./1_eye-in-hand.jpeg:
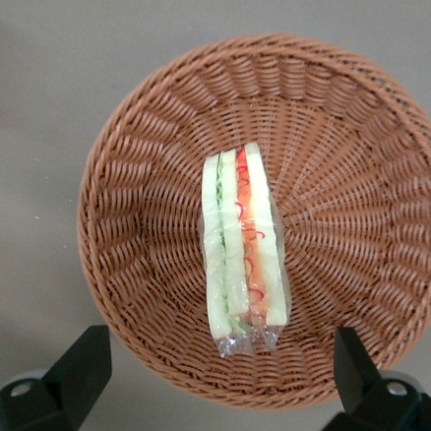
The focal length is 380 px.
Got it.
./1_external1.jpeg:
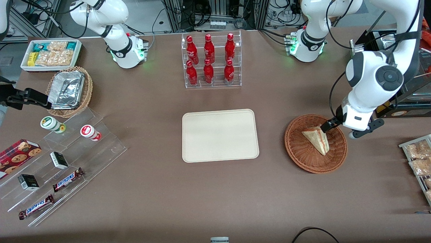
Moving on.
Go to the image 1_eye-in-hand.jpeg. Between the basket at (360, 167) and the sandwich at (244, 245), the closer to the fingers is the sandwich.
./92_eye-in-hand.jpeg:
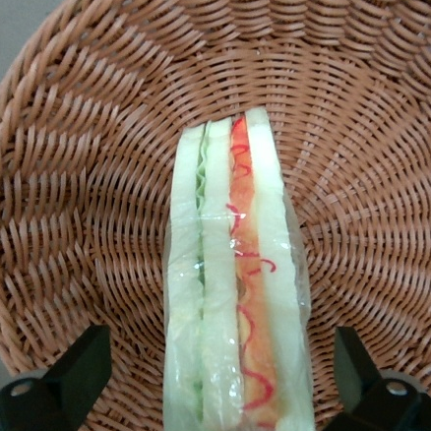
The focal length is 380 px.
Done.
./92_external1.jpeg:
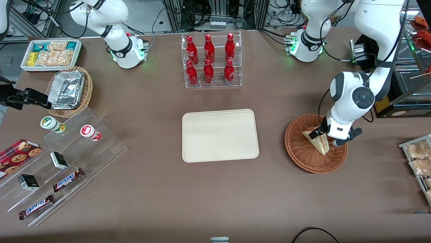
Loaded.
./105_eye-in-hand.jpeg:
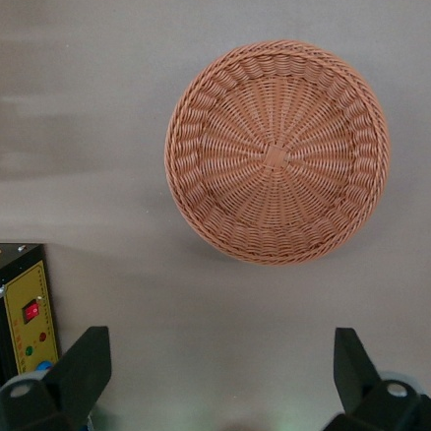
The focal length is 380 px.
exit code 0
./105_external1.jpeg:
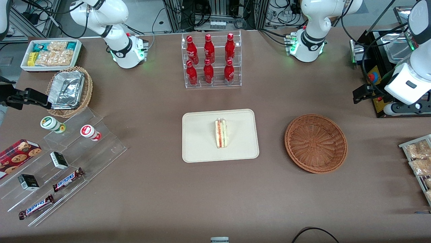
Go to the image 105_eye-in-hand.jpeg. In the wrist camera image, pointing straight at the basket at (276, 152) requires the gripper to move up.
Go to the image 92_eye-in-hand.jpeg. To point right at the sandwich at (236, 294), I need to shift 0.2 in to the right and 1.1 in up.
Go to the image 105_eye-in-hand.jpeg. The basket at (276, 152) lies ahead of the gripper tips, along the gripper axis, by 15.4 in.
